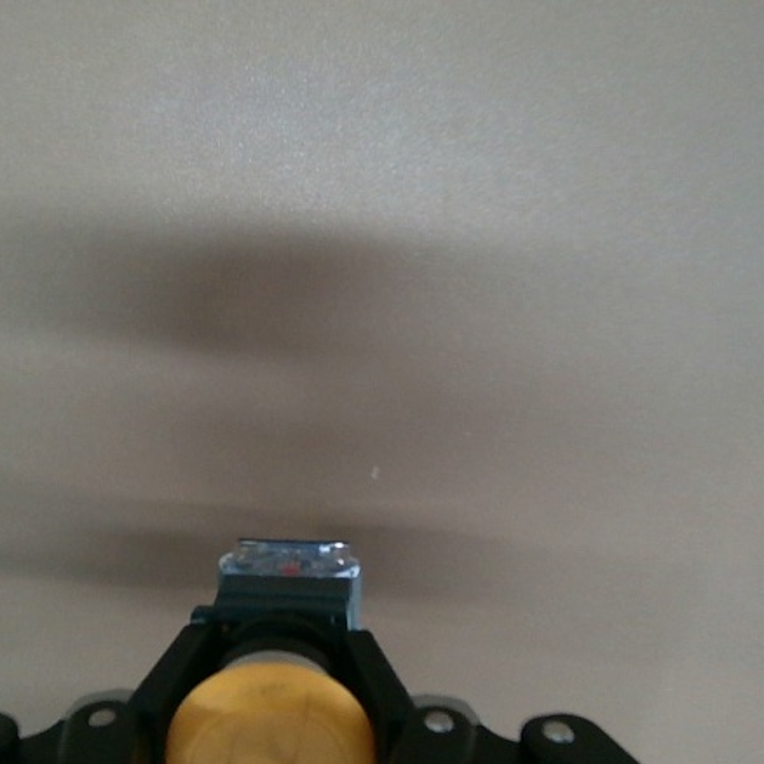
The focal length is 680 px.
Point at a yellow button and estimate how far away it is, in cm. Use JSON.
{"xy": [271, 740], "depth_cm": 11.6}
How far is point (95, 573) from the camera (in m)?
0.216
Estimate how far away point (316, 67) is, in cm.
17.8
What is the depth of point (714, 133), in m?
0.185
